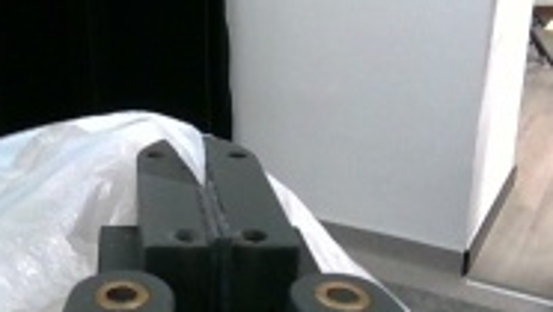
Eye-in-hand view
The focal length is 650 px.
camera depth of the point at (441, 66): 1.79 metres
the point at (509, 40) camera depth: 1.98 metres
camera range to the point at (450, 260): 1.92 metres
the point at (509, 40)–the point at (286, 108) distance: 0.64 metres
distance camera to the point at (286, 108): 1.99 metres
